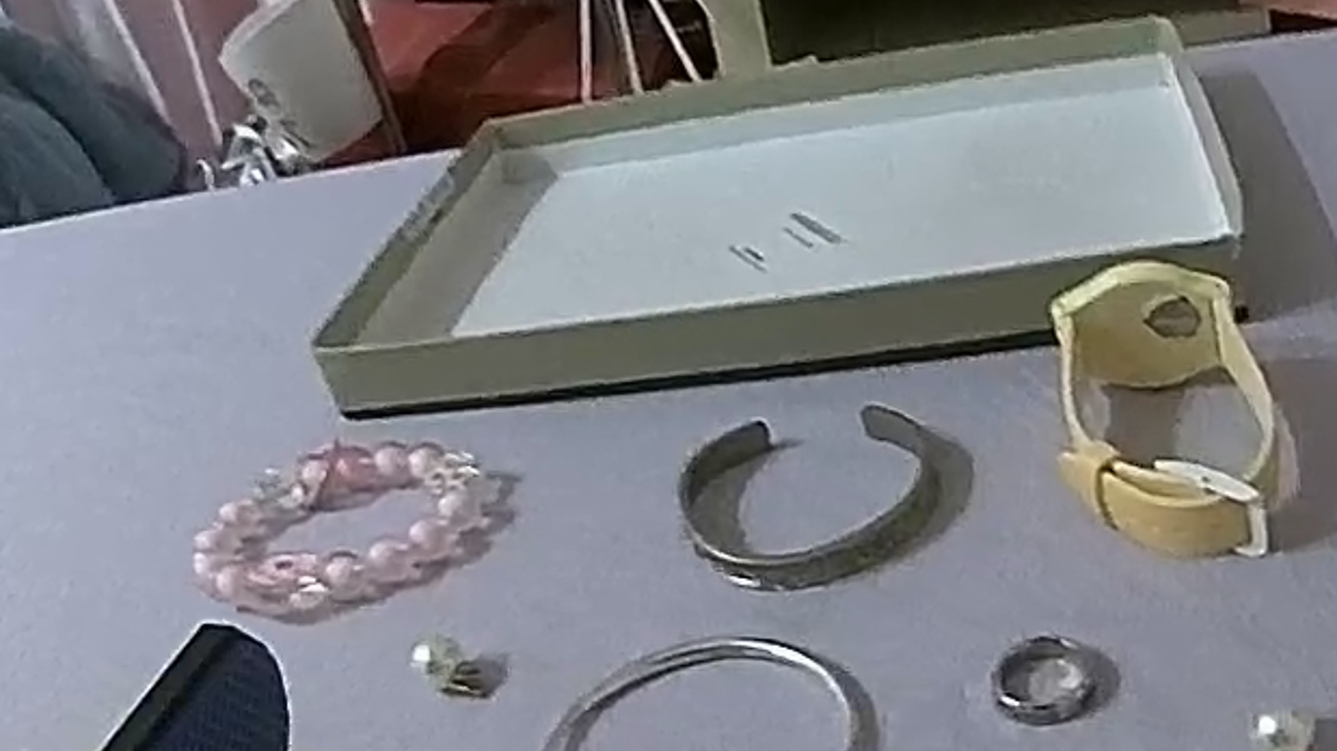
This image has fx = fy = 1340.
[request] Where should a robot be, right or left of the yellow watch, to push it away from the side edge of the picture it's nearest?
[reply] Right
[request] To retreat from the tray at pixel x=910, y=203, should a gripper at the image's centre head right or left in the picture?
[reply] Left
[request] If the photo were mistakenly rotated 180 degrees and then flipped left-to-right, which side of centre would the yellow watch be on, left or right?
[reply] Right
